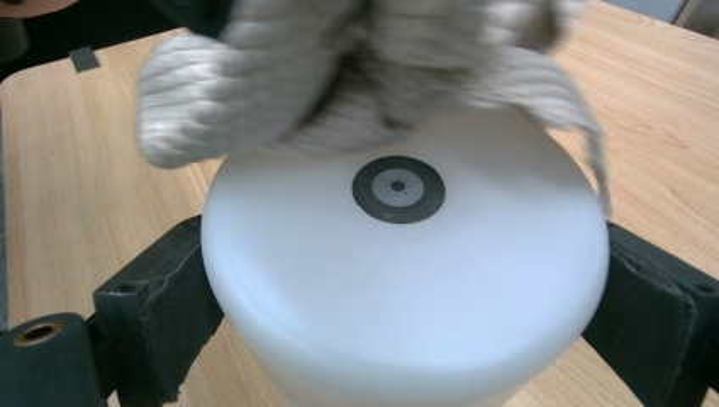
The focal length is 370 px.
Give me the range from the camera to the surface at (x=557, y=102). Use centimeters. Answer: Estimated at 8.0 cm.
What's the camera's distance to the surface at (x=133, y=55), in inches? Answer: Maybe 14.5 in.
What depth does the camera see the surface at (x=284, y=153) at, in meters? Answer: About 0.076 m from the camera.
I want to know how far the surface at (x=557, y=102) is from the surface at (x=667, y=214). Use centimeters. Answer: I get 20.3 cm.
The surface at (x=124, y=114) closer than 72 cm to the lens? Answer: yes
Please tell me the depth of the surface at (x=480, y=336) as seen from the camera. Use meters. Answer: About 0.054 m.
